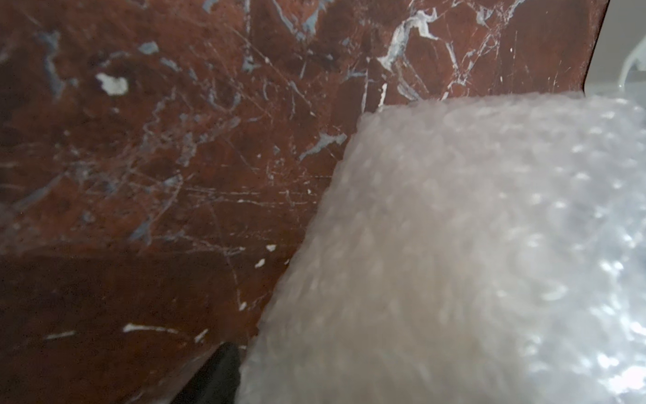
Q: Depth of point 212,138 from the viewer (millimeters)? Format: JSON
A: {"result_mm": 95}
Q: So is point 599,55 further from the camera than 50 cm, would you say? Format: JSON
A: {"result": false}
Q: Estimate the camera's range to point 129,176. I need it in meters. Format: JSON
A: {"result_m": 0.085}
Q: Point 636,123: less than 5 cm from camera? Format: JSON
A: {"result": false}
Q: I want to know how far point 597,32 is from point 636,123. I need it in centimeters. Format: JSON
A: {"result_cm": 25.7}
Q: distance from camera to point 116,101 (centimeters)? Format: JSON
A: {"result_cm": 8.1}
